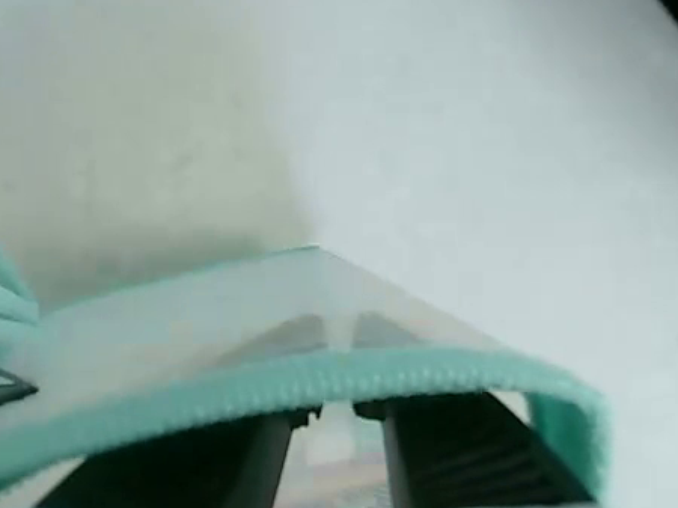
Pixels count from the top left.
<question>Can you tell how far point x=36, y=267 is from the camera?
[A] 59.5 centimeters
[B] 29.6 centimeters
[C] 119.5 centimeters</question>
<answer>B</answer>
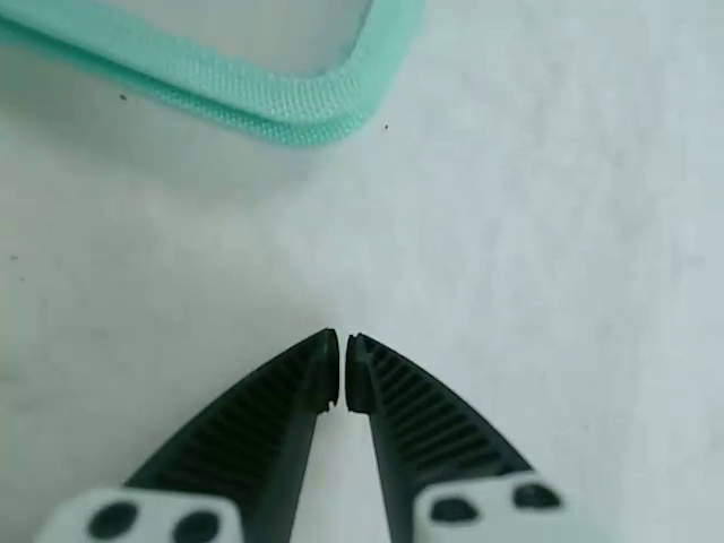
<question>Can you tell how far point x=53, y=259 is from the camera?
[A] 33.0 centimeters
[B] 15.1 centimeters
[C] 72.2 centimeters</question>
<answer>B</answer>
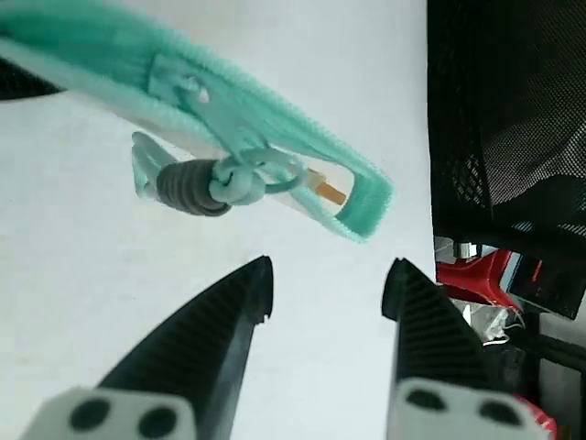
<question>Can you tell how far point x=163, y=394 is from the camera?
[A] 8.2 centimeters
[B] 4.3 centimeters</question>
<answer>A</answer>
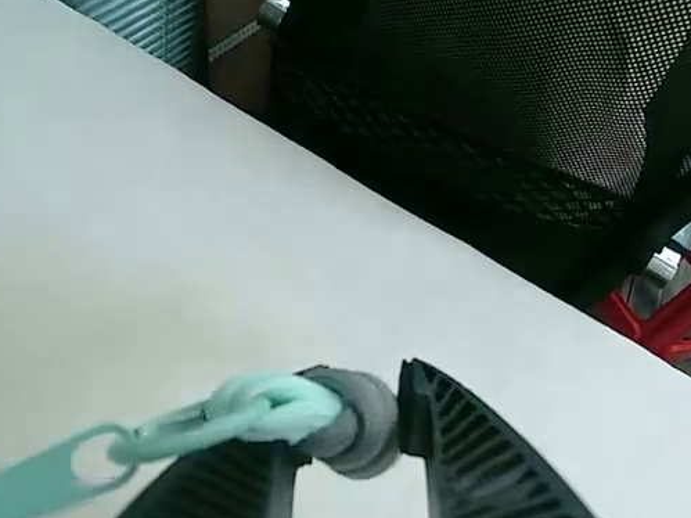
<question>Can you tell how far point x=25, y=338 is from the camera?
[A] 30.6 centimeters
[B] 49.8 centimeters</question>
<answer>A</answer>
